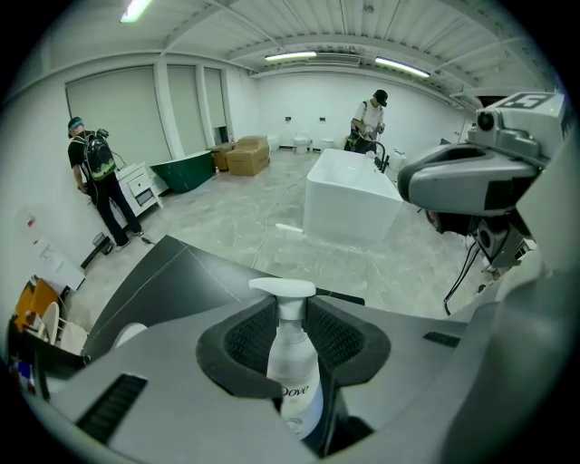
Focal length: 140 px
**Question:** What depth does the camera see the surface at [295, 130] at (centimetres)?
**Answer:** Estimated at 423.3 centimetres.

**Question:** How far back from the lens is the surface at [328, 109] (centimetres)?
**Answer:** It's 348.7 centimetres away.

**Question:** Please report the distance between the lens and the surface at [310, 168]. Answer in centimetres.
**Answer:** Somewhere near 309.9 centimetres.

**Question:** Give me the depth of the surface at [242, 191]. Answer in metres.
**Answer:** Around 2.202 metres.

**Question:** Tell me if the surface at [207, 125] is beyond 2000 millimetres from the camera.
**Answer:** Yep

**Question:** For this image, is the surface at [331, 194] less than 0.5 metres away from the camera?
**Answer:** Nope

